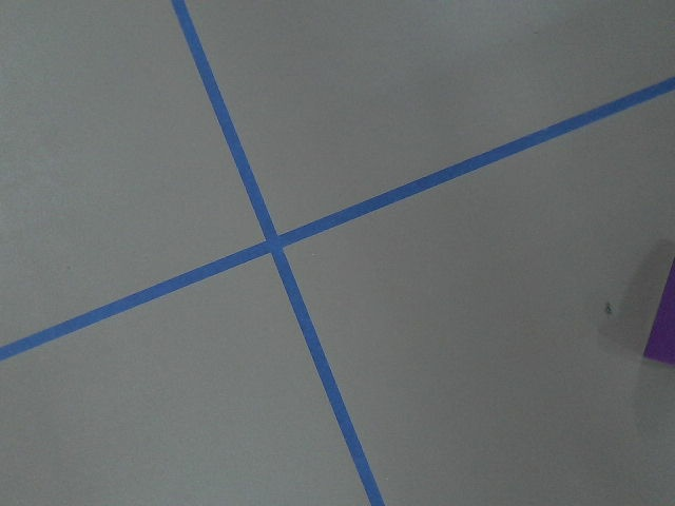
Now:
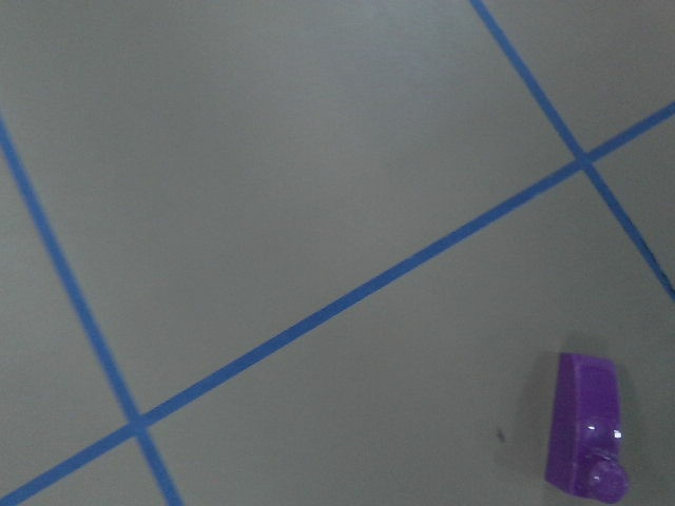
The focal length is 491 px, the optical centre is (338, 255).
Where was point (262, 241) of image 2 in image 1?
[407, 91]
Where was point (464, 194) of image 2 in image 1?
[615, 72]
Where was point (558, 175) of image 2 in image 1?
out of view
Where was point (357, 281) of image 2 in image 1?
[494, 143]
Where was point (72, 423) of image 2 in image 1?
[215, 232]
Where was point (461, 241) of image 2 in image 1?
[604, 119]
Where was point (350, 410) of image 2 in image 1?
[469, 262]
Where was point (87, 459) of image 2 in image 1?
[226, 265]
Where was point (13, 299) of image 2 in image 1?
[170, 113]
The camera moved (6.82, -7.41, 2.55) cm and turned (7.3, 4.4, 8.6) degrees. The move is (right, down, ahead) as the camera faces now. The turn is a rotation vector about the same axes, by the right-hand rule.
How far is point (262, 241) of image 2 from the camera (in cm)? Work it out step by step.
Same point in image 1: (407, 91)
Lens distortion: small
Without the rotation = (407, 91) rotated by (-7.3, -4.4, -8.6) degrees = (348, 153)
Shift in y = 153 - 241 = -88 px
Pixels from centre = 153 - 255 = -102 px
Depth = (focal length * move down - pixels from centre * move ahead) / shift = (491 * (-7.41) - (-102) * 2.55) / (-88) = (-3638.31 - (-260.1)) / (-88) = -3378.21 / (-88) = 38.4 cm
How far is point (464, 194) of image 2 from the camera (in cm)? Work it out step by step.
Same point in image 1: (615, 72)
Lens distortion: small
Without the rotation = (615, 72) rotated by (-7.3, -4.4, -8.6) degrees = (534, 112)
Shift in y = 112 - 194 = -82 px
Pixels from centre = 112 - 255 = -143 px
Depth = (focal length * move down - pixels from centre * move ahead) / shift = (491 * (-7.41) - (-143) * 2.55) / (-82) = (-3638.31 - (-364.65)) / (-82) = -3273.66 / (-82) = 39.9 cm
